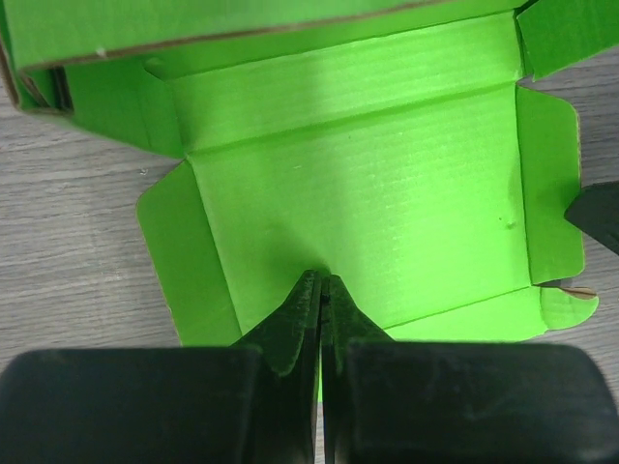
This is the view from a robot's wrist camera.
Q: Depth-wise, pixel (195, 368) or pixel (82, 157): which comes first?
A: Pixel (195, 368)
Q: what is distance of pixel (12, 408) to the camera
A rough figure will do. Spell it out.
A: Thirty-two millimetres
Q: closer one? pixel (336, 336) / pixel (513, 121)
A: Pixel (336, 336)
